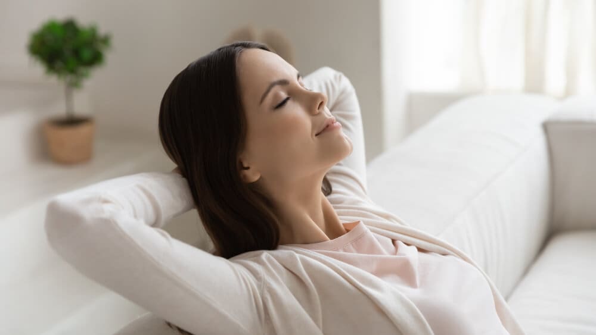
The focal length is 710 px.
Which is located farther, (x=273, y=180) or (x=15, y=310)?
(x=15, y=310)

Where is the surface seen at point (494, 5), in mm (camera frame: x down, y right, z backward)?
(-575, 699, -2504)

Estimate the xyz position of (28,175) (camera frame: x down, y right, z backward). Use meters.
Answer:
(0.03, -1.05, -2.74)

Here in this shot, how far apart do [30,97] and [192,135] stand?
7.20ft

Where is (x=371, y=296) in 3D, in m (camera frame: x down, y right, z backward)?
(0.16, 0.09, -0.90)

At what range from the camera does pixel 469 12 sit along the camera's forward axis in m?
2.54

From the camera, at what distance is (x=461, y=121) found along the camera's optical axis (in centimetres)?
197

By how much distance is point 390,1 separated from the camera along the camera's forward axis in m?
2.50

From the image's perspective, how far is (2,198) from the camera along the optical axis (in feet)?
8.26

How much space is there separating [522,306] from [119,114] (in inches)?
82.9

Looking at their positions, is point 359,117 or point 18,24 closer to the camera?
point 359,117

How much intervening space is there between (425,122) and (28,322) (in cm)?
158

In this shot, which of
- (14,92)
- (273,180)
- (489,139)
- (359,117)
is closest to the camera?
(273,180)

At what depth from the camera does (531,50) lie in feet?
8.09

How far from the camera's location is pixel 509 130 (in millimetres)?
1883

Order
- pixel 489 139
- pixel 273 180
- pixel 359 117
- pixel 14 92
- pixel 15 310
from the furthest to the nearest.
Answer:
pixel 14 92 > pixel 15 310 > pixel 489 139 > pixel 359 117 > pixel 273 180

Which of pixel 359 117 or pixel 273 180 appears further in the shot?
pixel 359 117

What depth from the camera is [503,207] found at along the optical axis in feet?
5.39

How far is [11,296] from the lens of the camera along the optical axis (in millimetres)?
2305

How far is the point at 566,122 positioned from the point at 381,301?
125 centimetres

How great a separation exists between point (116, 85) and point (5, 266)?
1020mm

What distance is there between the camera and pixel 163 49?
2.90 m

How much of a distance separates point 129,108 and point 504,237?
193cm
